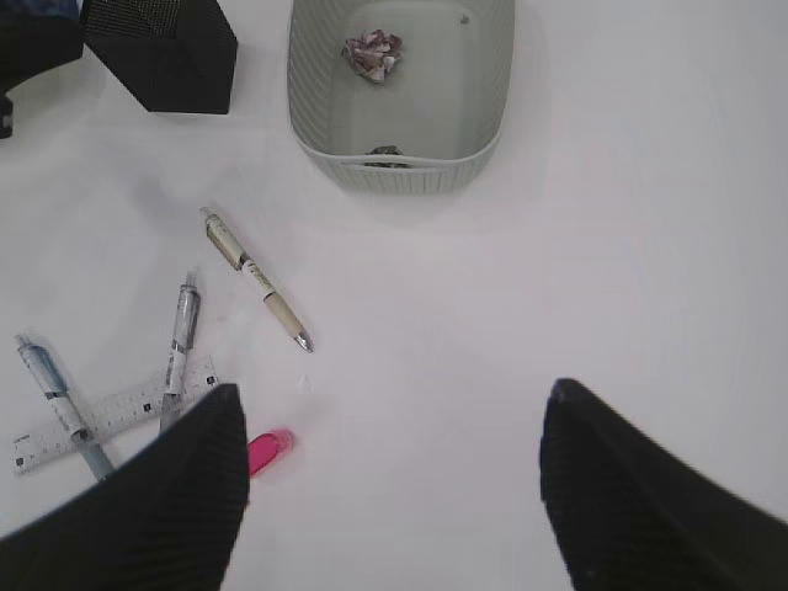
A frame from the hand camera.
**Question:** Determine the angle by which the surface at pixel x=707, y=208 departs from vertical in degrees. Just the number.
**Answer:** 90

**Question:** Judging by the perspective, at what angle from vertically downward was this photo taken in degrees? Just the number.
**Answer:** 12

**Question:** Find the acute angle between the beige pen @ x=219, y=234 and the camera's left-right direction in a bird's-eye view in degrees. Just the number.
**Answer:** 50

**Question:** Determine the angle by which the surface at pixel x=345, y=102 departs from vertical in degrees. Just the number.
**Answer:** 78

